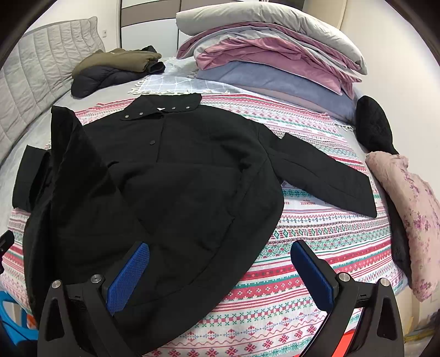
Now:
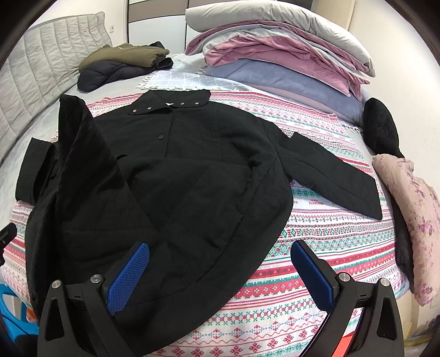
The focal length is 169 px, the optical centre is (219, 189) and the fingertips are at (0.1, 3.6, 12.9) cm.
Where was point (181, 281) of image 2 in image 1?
[175, 283]
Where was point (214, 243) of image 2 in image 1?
[205, 246]
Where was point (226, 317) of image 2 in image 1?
[220, 318]
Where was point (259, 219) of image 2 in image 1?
[250, 221]
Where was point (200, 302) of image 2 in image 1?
[193, 304]
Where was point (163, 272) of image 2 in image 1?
[156, 275]
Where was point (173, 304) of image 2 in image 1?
[166, 306]
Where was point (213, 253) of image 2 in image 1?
[205, 255]
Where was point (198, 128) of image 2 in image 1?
[189, 132]
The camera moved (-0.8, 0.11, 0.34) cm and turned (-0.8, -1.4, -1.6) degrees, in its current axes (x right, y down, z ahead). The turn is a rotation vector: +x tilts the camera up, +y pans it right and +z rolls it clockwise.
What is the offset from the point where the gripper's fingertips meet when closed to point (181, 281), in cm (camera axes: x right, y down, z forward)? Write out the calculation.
Same point in image 1: (175, 283)
Lens distortion: too large to triangulate
Depth ≈ 17.2 cm
Right of the camera ≈ -4.3 cm
Down from the camera ≈ 10.7 cm
Offset = (right, down, depth) − fingertips = (-4.3, 10.7, 17.2) − (0.1, 3.6, 12.9) = (-4.4, 7.1, 4.3) cm
If I closed now, would that point be between the fingertips? no
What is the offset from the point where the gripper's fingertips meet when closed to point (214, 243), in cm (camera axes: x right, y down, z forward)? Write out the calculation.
Same point in image 1: (205, 246)
Lens distortion: small
Without the rotation = (205, 246) rotated by (0.8, 1.4, 1.6) degrees = (208, 243)
Shift in x = 208 − 214 = -6 px, too small to triangulate
Depth ≈ 20.8 cm
Right of the camera ≈ -0.7 cm
Down from the camera ≈ 7.0 cm
Offset = (right, down, depth) − fingertips = (-0.7, 7.0, 20.8) − (0.1, 3.6, 12.9) = (-0.8, 3.4, 7.9) cm
If I closed now, would that point be between the fingertips? no
